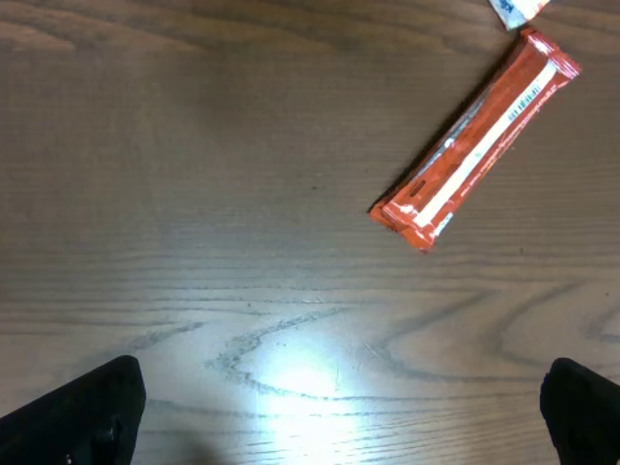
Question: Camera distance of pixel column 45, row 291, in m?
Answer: roughly 0.278 meters

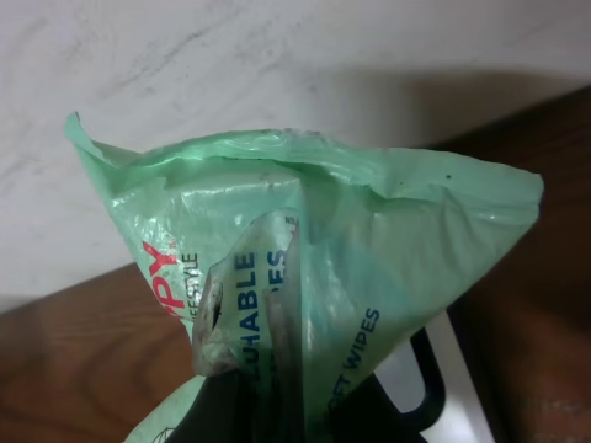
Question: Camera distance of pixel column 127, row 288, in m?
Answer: roughly 0.370 meters

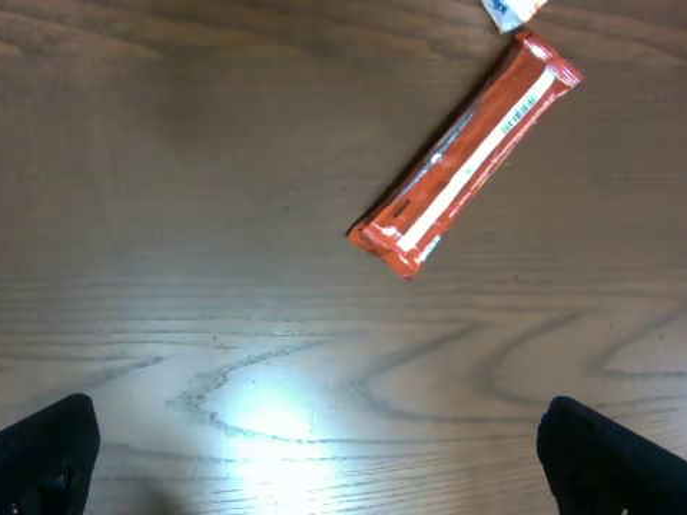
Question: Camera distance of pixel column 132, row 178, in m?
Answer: roughly 0.266 meters

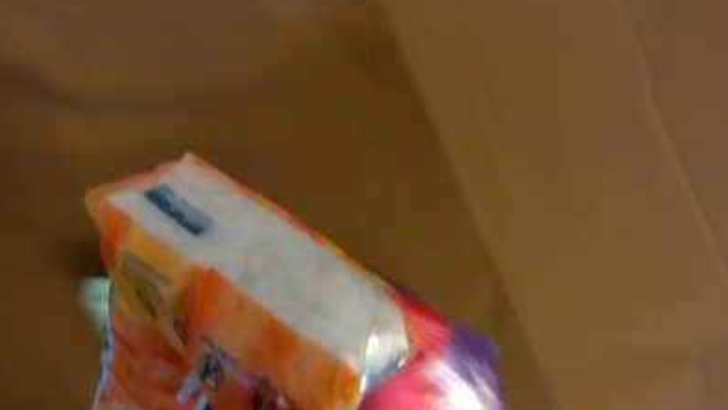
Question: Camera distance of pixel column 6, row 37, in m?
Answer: roughly 0.277 meters

